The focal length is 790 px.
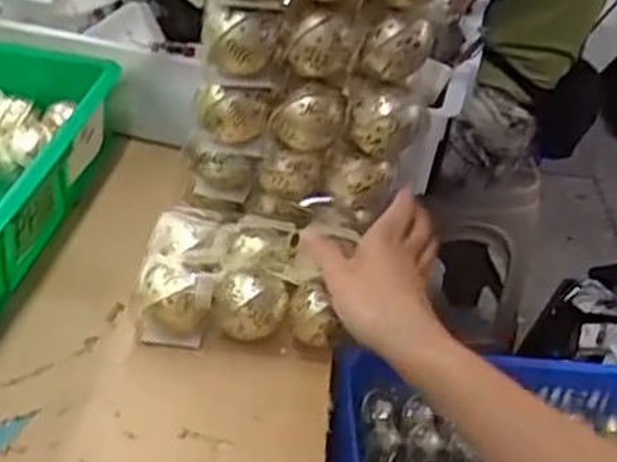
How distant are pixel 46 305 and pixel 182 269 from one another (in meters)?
0.128

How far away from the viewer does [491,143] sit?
1.276 metres

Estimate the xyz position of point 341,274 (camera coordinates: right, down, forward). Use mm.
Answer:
(21, 29, 520)

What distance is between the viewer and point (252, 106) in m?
0.594

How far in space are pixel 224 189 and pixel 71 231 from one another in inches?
5.79

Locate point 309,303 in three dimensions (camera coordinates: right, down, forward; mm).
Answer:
(0, 53, 575)

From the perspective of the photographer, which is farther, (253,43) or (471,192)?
(471,192)

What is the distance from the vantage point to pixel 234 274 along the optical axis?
58.7cm

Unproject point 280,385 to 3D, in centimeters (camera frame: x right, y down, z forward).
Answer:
(-2.1, 11.2, 56.7)

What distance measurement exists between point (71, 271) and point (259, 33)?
0.261 m

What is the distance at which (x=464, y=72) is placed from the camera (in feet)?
2.482

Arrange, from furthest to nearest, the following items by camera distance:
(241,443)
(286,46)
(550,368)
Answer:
(550,368) > (286,46) > (241,443)

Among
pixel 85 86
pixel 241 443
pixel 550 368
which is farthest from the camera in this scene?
pixel 550 368

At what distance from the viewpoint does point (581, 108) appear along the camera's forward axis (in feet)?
4.508

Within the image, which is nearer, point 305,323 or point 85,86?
point 305,323

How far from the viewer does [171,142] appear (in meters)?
0.808

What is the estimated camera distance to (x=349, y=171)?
2.046 feet

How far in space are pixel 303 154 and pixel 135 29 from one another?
0.862ft

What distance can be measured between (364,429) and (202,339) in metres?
0.604

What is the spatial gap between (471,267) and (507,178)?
0.498m

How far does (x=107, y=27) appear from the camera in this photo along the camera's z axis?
2.535 feet

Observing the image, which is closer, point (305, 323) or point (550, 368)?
point (305, 323)

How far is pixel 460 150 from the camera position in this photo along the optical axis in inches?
49.83
